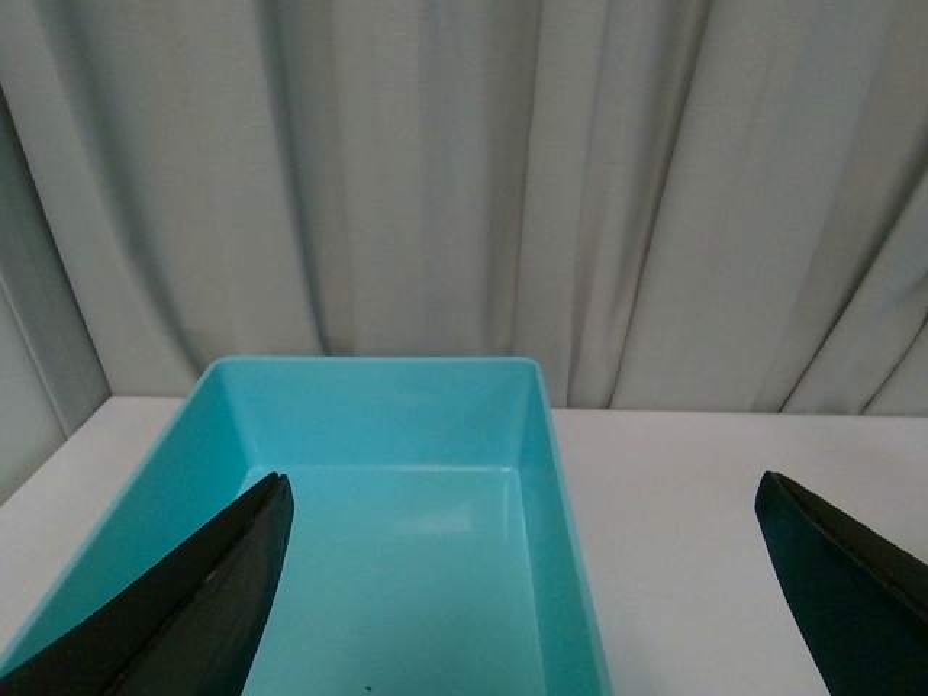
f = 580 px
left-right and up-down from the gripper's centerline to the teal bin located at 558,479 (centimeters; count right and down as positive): 4.2, 14.1
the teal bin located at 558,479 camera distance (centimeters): 30.8
